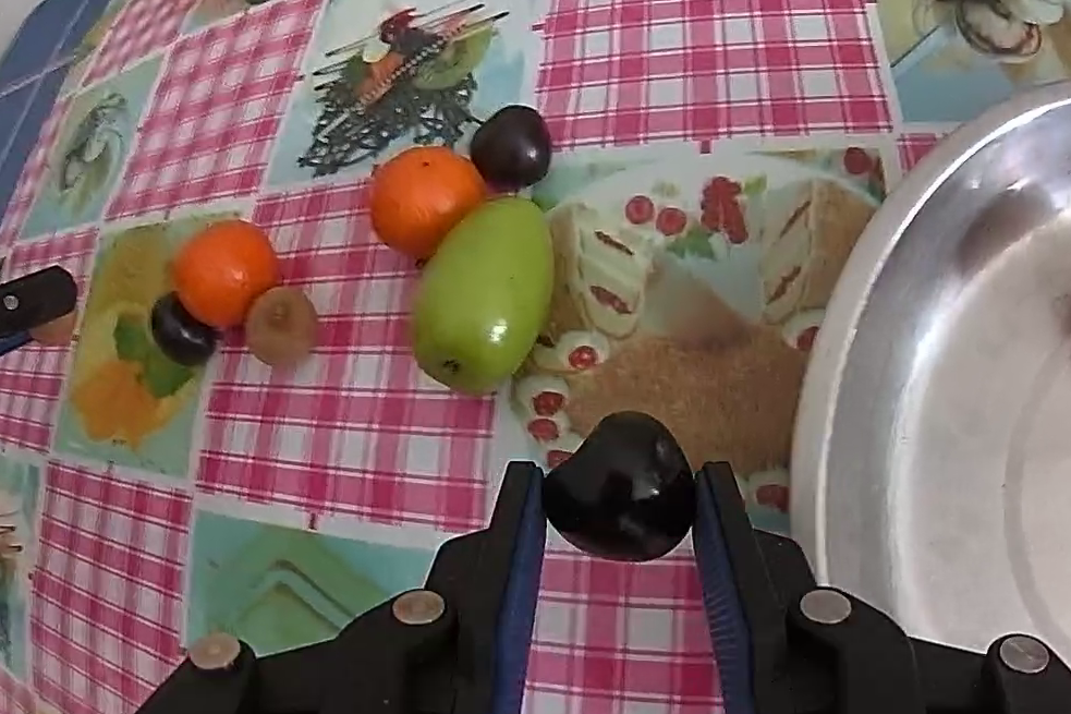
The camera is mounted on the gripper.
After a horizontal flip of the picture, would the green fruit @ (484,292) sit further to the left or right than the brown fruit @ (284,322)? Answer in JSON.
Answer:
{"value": "left"}
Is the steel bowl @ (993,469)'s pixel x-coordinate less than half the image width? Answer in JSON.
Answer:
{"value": "no"}
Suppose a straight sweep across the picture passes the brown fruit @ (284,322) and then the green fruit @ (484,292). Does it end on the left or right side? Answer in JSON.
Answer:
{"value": "right"}
